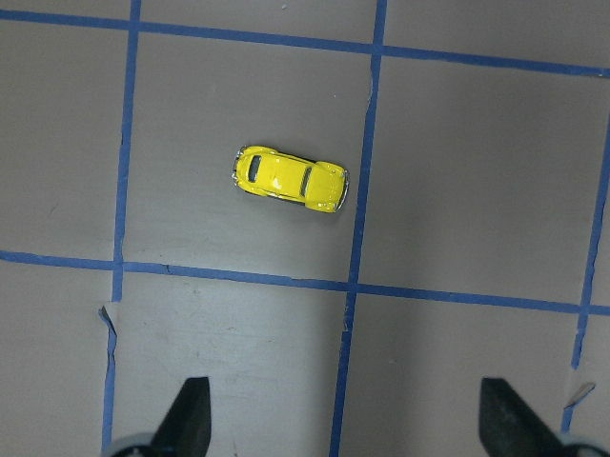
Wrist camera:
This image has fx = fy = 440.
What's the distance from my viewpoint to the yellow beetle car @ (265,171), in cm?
42.0 centimetres
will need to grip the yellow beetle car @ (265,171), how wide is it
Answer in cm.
4.4 centimetres
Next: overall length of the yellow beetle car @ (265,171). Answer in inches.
4.5 inches
